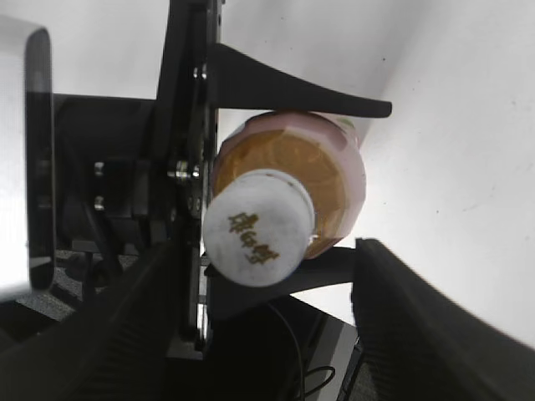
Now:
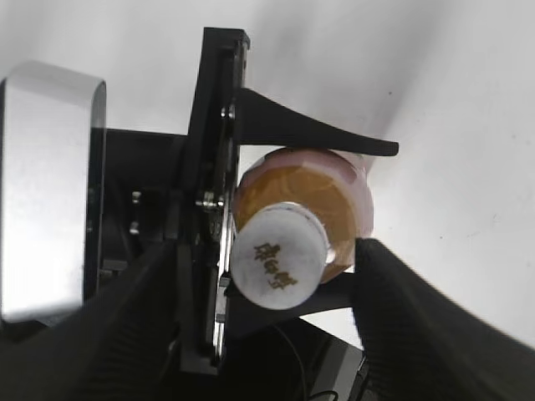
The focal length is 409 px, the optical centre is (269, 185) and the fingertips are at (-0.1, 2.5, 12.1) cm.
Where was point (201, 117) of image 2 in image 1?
[170, 79]
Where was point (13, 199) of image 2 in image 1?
out of view
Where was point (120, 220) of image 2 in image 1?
[82, 194]
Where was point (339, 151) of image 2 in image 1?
[327, 114]
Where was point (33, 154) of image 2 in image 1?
out of view
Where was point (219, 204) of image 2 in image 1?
[194, 174]
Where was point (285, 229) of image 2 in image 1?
[263, 196]
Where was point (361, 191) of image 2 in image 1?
[352, 158]
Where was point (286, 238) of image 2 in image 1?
[265, 206]
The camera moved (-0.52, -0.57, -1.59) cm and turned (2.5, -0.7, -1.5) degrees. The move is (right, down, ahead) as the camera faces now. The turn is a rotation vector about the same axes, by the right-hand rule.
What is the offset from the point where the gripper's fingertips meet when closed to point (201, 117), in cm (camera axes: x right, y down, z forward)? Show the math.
Same point in image 1: (170, 79)
Lens distortion: small
Corrected for the turn = (170, 79) rotated by (-2.5, 0.7, 1.5) degrees = (179, 96)
Parallax in x = 179 - 201 = -22 px
Pixels from centre = 179 - 269 = -90 px
Depth = (focal length * move right - pixels from centre * move ahead) / parallax = (409 * (-0.52) - (-90) * (-1.59)) / (-22) = (-212.68 - 143.1) / (-22) = -355.78 / (-22) = 16.2 cm
Right of the camera = (x - centre x) * depth / focal length = (201 - 269) * 16.2 / 409 = -2.7 cm
Down from the camera = (y - centre y) * depth / focal length = (117 - 185) * 16.2 / 409 = -2.7 cm
From the fingertips = (right, down, depth) - fingertips = (-2.7, -2.7, 16.2) - (-0.1, 2.5, 12.1) = (-2.6, -5.2, 4.1) cm
Between the fingers? no
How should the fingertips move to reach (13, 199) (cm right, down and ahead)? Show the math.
Same point in image 1: out of view, so can't triangulate
Estimated depth ≈ 10.8 cm
Right of the camera = (x - centre x) * depth / focal length = (13 - 269) * 10.8 / 409 = -6.8 cm
Down from the camera = (y - centre y) * depth / focal length = (199 - 185) * 10.8 / 409 = 0.4 cm
From the fingertips = (right, down, depth) - fingertips = (-6.8, 0.4, 10.8) - (-0.1, 2.5, 12.1) = (-6.7, -2.1, -1.3) cm
Between the fingers? no
